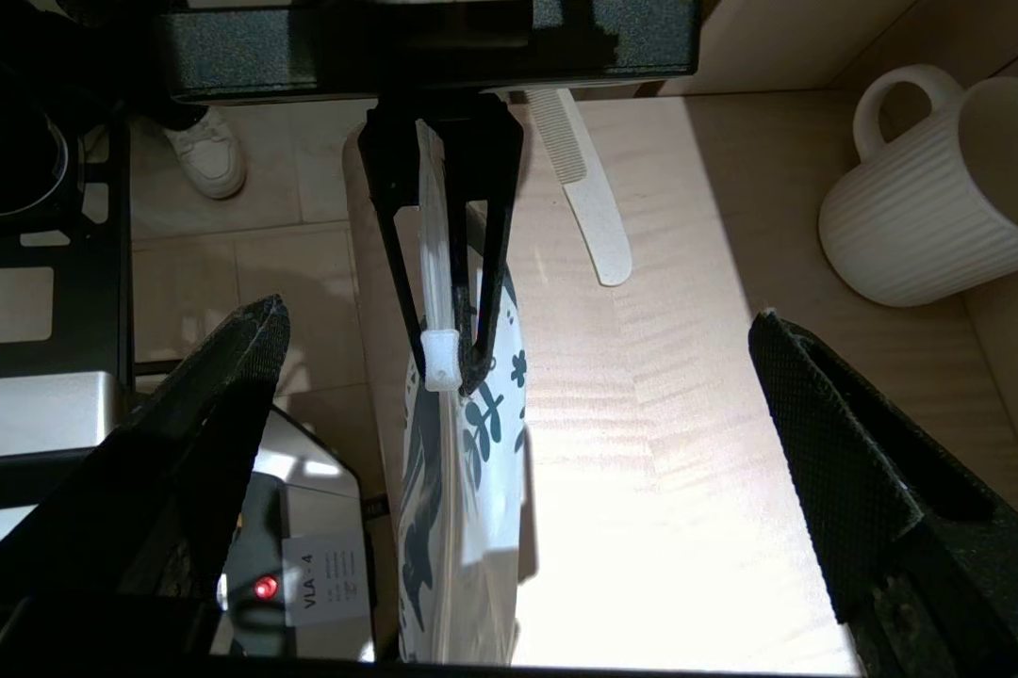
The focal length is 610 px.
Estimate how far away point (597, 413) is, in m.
0.317
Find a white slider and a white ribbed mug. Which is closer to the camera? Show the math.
White slider: at (437, 358), depth ≈ 12.0 cm
White ribbed mug: at (948, 189), depth ≈ 29.1 cm
Depths: 12.0 < 29.1
Closer: white slider
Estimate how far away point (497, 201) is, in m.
0.146
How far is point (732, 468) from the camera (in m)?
0.321
